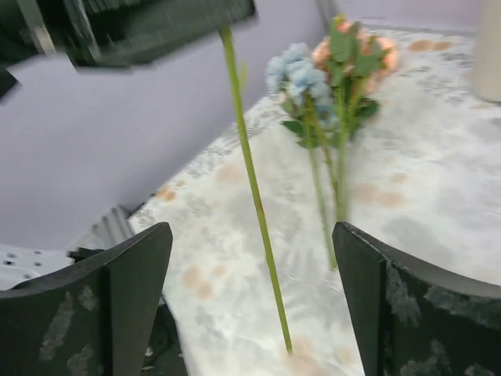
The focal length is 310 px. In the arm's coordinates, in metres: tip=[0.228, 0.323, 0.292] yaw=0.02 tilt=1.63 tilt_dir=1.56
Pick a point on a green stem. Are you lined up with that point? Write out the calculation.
Green stem: pixel (225, 33)
Going straight down, the gripper lands at: (367, 366)
Error right in the image ≈ 0.017 m, after correcting for the viewing angle (in raw pixels, the point is left of the landing spot)
Error up in the image ≈ 0.084 m
Image right, in the arm's axes = (cos(yaw), sin(yaw)) = (cos(0.02), sin(0.02)) = (1.000, 0.020)
Image up, in the arm's axes = (-sin(yaw), cos(yaw)) = (-0.020, 1.000)
Move = error right × image right + error up × image up = 0.017 × (1.000, 0.020) + 0.084 × (-0.020, 1.000) = (0.015, 0.084) m
Target = tip + move = (0.228, 0.323) + (0.015, 0.084) = (0.243, 0.407) m
Length of the move = √(0.015² + 0.084²) = 0.085 m
Lined up (within 0.02 m)? 0.085 ≥ 0.02, so no
